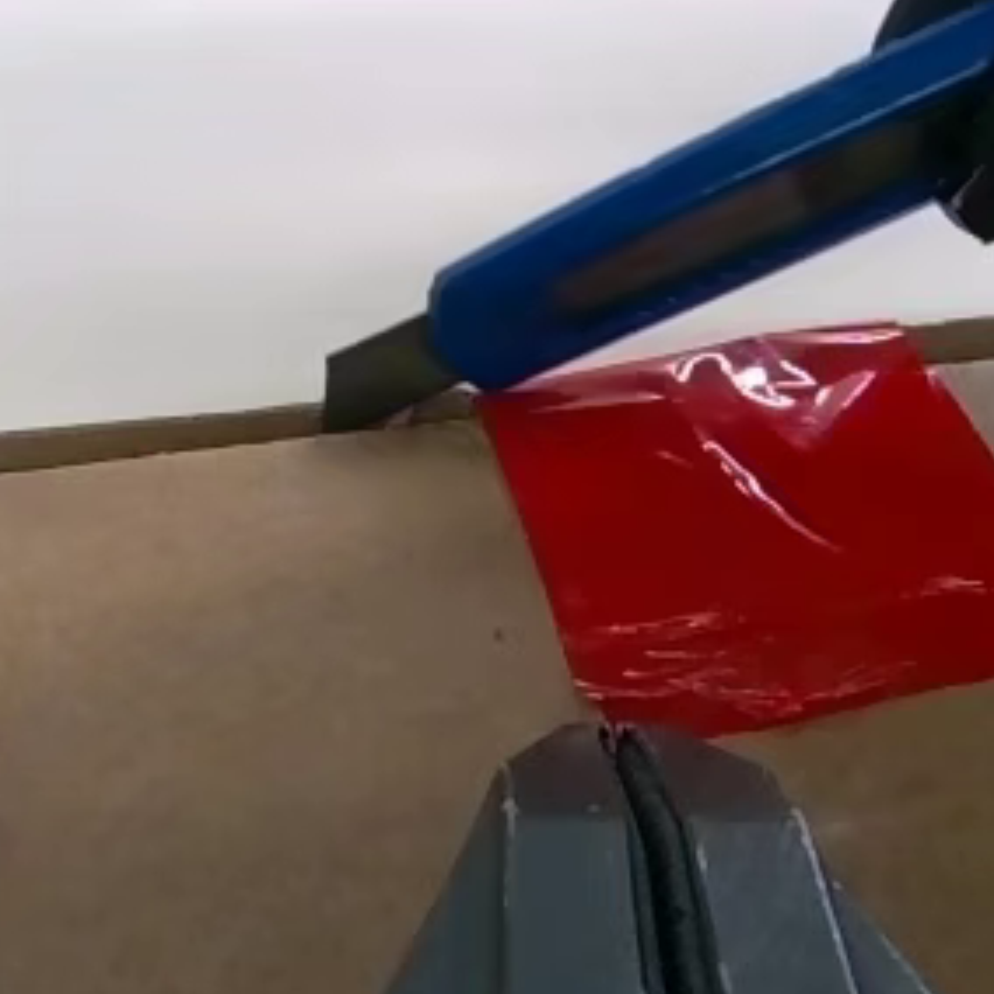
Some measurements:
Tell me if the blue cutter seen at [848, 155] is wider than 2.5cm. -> no
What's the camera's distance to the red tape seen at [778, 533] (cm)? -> I'd estimate 12.8cm.
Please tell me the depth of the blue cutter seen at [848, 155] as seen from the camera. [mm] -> 123mm, roughly.
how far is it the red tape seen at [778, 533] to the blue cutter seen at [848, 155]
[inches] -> 1.4in
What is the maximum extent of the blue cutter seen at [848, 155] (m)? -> Estimated 0.065m.
